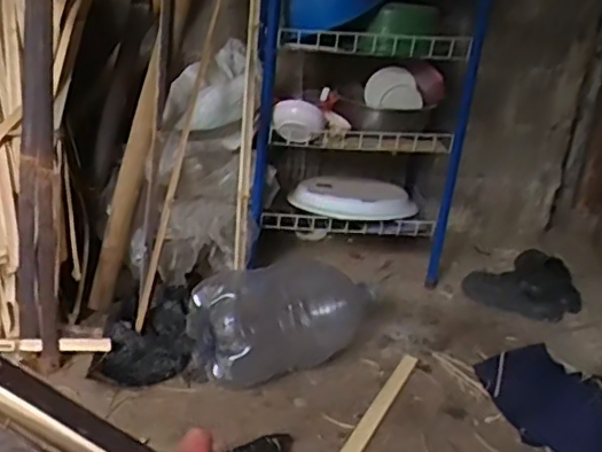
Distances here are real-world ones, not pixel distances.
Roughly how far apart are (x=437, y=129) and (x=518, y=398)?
2.482 ft

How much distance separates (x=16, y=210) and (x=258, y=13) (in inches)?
28.43

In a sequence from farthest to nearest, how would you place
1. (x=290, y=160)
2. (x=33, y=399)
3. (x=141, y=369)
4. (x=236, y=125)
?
(x=290, y=160), (x=236, y=125), (x=141, y=369), (x=33, y=399)

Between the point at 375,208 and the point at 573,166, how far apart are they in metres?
0.715

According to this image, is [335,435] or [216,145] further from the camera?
[216,145]

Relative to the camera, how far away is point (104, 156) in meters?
1.710

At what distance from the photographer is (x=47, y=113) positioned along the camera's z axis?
4.526 ft

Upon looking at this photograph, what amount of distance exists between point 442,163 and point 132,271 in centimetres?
84.8

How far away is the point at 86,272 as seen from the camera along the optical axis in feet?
5.285

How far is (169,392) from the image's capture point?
54.64 inches

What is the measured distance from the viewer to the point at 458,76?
64.47 inches

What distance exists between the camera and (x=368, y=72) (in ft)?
5.746

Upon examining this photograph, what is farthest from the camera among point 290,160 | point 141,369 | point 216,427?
point 290,160

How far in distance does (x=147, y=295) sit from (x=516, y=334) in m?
0.934

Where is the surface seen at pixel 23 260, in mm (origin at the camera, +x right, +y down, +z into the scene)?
(-609, 77, 1448)

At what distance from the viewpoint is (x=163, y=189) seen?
159.1 centimetres

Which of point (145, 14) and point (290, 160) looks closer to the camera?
point (145, 14)

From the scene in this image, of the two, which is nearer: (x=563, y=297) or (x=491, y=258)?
(x=563, y=297)

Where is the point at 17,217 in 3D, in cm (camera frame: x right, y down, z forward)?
(-63.1, -1.9, 146.7)

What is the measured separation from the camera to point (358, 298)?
1.552m

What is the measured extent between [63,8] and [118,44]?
243 millimetres

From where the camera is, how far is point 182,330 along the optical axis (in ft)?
5.034

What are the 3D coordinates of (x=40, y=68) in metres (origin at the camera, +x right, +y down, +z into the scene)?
(-0.534, -0.323, 1.353)
